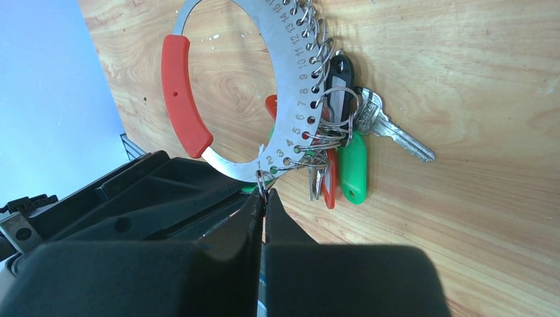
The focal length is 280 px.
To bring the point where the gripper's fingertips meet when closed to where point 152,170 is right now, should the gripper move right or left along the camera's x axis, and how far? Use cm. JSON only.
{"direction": "left", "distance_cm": 7.8}

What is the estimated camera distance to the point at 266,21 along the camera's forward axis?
6.12 inches

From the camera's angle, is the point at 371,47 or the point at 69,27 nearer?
the point at 371,47

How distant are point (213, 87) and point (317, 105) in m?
0.152

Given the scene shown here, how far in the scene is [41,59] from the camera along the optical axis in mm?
599

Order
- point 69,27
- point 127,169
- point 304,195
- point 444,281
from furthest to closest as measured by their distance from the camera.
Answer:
1. point 69,27
2. point 304,195
3. point 127,169
4. point 444,281

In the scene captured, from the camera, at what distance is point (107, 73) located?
0.594m

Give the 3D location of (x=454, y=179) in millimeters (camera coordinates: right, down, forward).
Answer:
(82, 11, 131)

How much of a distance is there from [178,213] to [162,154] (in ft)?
0.205

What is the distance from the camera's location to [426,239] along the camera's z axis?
154 mm

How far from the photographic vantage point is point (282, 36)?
15.3 cm

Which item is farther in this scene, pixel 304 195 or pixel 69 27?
pixel 69 27

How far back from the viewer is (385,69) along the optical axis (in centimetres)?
13.6

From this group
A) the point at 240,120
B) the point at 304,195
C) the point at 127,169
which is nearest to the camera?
the point at 127,169

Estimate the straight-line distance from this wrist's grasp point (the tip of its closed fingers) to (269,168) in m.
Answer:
0.017

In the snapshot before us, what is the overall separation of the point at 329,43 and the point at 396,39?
3.6 cm

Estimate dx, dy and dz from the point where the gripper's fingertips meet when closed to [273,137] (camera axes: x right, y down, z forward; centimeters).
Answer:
(0.4, -3.0, 0.7)

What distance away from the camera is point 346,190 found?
17.8 centimetres

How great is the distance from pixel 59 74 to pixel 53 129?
4.98 inches

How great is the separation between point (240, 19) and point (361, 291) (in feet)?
0.691

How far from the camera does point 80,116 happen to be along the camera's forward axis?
673 mm

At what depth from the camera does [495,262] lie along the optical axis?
13.0cm

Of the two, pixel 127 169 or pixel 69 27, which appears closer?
pixel 127 169

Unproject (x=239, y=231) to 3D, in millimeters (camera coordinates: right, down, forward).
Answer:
(-12, 23, 88)

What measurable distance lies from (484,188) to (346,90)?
0.247ft

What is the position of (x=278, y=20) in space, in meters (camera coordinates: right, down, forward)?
(0.001, -0.074, 0.153)

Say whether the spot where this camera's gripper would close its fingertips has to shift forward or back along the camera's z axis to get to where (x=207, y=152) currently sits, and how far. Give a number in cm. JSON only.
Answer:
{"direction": "forward", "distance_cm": 3.0}
